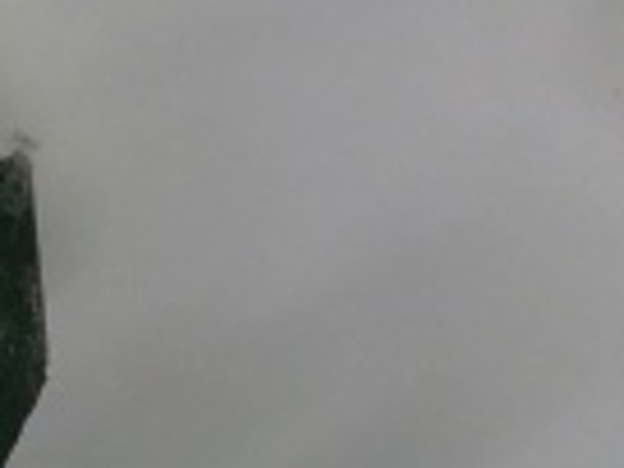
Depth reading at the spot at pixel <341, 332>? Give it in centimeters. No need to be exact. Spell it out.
Eighteen centimetres.
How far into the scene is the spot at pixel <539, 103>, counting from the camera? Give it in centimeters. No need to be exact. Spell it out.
Twenty-one centimetres.
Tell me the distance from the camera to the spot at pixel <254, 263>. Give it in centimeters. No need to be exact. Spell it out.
Nineteen centimetres.
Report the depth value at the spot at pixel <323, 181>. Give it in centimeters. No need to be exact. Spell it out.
Twenty centimetres.
